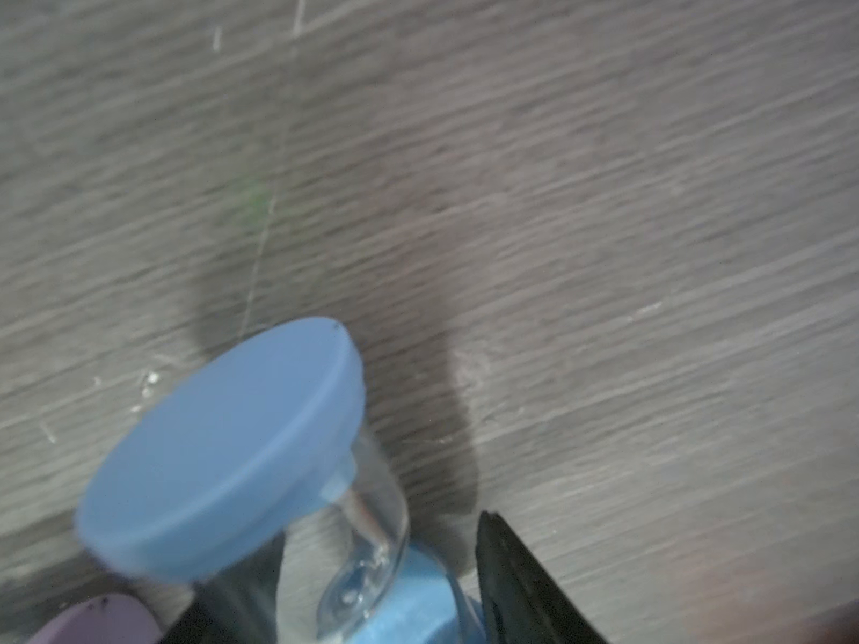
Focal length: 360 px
The planar move that aligns the end effector with the purple cap at pixel (94, 618) is 3 in left and 1 in down.
The estimated depth of the purple cap at pixel (94, 618) from the camera is 4 in.
